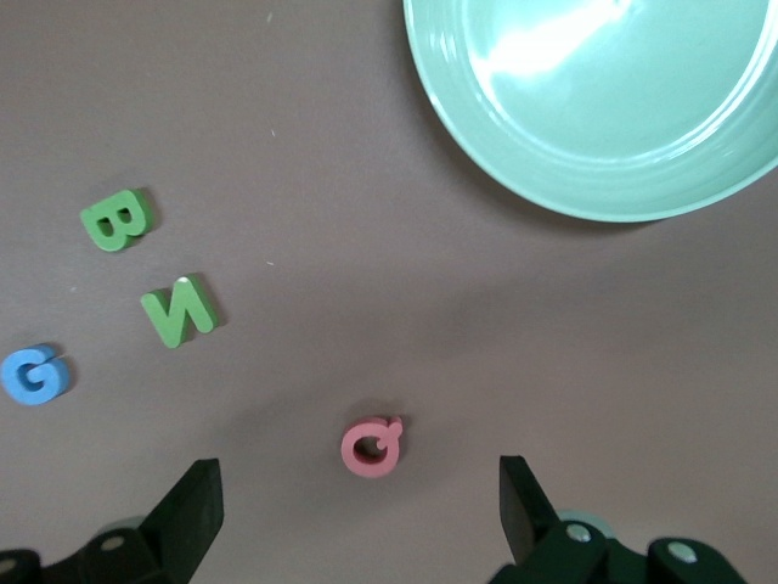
In the end effector frame, what up/down move lines me up with the green N-shaped toy letter @ (x=190, y=303)? I'd say 4.5 cm up.
What's the lateral misalignment of the green N-shaped toy letter @ (x=190, y=303) relative to the jaws? Something like 9.3 cm to the left.
How much approach distance remains between the fingertips and the green N-shaped toy letter @ (x=190, y=303)? Roughly 8.6 cm ahead of the tips.
Looking at this frame, how far are the fingertips from the green plate @ (x=612, y=110)? That's about 19.5 cm.
